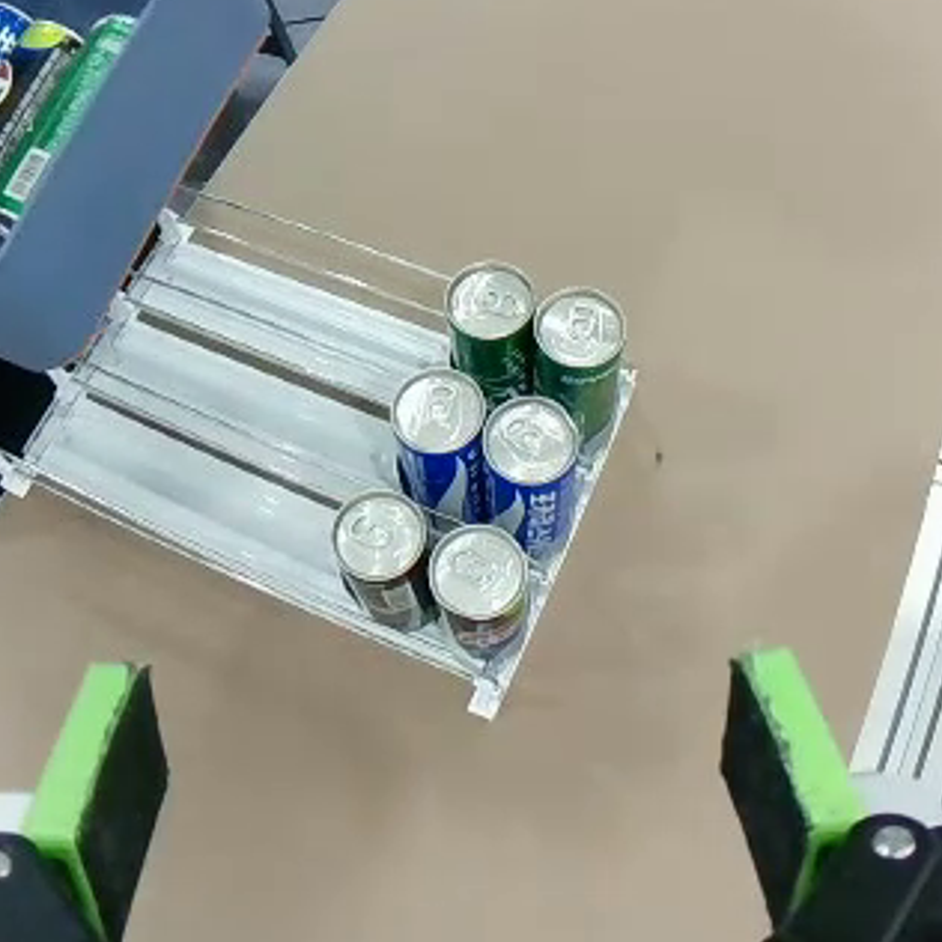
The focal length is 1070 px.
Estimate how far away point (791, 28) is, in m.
0.895
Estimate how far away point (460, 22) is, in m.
0.912
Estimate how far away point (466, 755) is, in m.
0.620
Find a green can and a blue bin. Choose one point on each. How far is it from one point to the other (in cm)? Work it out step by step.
Green can: pixel (490, 296), depth ≈ 61.0 cm
Blue bin: pixel (28, 296), depth ≈ 51.7 cm
Difference in the image plane ≈ 23.7 cm
Depth difference = 61.0 - 51.7 = 9.3 cm
Total distance = sqrt(difference in the image plane^2 + depth difference^2) = sqrt(23.7^2 + 9.3^2) = 25.5 cm
